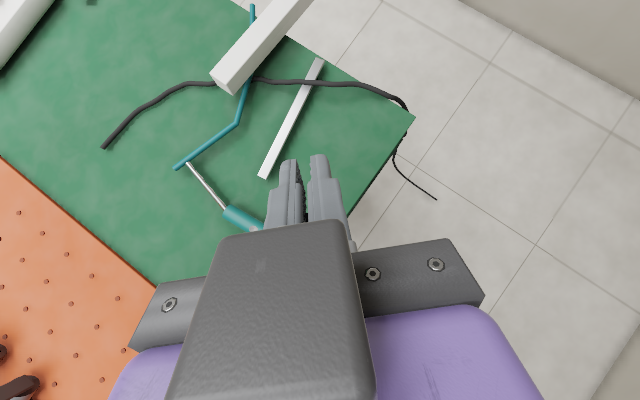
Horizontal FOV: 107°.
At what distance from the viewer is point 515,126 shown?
1076 mm

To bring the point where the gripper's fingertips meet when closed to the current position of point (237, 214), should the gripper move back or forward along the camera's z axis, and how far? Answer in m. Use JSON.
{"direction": "forward", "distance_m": 0.212}

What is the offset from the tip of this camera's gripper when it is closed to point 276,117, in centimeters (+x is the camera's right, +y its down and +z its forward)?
(-6.6, -12.4, 24.7)

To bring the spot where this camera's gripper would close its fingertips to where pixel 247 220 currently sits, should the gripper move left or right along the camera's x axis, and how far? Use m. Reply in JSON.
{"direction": "left", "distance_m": 0.104}

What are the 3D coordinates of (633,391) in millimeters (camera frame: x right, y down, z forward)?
(1152, 704, 873)

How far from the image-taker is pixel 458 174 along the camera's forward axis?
1.076 m

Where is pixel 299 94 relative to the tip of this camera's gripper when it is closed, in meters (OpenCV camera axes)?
(-0.025, -0.156, 0.231)

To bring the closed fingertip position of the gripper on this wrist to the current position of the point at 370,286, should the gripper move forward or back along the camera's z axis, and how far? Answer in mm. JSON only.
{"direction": "back", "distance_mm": 92}

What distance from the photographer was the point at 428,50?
113.6 centimetres

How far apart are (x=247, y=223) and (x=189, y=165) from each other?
0.454ft

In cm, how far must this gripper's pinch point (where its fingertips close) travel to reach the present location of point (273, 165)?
23.8

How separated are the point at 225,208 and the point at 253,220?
5.1cm

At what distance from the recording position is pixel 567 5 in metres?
0.926

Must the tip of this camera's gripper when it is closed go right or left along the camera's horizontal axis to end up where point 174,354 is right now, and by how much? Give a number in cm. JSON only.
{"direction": "left", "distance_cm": 2.8}

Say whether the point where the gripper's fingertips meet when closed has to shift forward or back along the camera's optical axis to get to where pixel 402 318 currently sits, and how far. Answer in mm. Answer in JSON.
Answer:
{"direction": "back", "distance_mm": 100}

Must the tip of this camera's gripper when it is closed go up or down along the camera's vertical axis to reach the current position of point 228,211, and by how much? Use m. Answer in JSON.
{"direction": "down", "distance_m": 0.034}

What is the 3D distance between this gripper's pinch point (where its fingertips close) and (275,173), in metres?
0.249

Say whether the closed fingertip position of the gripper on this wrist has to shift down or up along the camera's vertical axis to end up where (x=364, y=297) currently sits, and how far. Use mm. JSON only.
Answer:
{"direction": "down", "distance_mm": 42}

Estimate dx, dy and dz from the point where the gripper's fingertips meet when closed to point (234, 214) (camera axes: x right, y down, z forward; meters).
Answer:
(-0.125, 0.039, 0.212)

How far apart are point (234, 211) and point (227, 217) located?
14mm
